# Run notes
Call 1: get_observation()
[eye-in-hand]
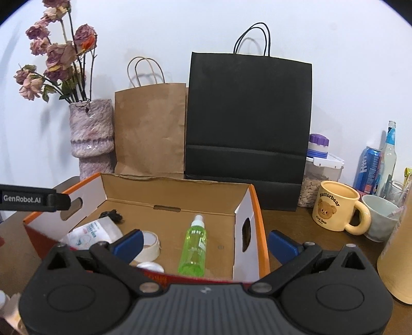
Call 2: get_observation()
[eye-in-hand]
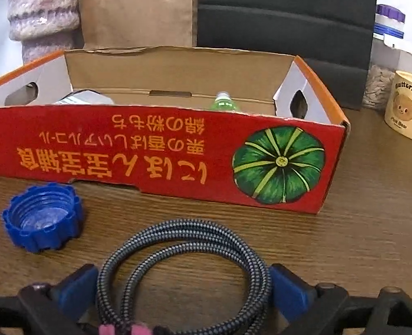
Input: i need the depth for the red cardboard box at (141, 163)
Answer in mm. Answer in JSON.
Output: {"result_mm": 204}
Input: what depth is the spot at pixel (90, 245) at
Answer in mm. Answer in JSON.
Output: {"result_mm": 174}
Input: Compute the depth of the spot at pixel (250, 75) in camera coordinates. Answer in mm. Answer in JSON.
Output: {"result_mm": 381}
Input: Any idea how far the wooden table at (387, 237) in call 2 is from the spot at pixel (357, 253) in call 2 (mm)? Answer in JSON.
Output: {"result_mm": 37}
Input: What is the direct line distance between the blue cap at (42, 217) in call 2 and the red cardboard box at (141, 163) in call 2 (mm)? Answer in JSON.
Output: {"result_mm": 77}
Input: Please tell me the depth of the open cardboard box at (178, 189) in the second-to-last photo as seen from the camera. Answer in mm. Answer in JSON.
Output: {"result_mm": 371}
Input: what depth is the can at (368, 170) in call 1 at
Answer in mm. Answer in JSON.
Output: {"result_mm": 404}
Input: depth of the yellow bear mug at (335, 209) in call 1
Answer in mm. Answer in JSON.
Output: {"result_mm": 308}
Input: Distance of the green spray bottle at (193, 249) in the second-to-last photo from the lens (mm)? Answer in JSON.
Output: {"result_mm": 239}
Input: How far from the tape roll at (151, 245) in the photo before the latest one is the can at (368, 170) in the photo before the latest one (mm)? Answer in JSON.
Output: {"result_mm": 579}
